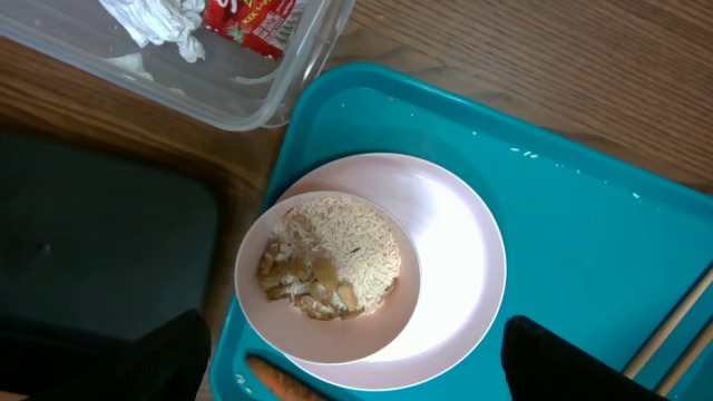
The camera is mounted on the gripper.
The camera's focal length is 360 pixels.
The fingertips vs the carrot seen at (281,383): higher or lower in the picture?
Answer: Higher.
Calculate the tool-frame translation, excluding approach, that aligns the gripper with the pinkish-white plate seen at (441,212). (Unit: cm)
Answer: 6.3 cm right, then 5.3 cm down.
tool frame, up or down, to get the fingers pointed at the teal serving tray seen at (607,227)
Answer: Down.
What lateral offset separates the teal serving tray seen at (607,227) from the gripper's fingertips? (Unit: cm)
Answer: 19.8 cm right.
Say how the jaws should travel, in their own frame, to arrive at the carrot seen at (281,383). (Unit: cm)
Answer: 6.1 cm left, then 18.7 cm down, then 12.5 cm forward.
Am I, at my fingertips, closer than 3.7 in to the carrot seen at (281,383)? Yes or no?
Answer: No.
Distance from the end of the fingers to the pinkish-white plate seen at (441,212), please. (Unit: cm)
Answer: ~18.6 cm.
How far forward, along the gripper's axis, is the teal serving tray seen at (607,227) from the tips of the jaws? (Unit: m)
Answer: ~0.175 m.
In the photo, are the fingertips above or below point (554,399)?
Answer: Above.
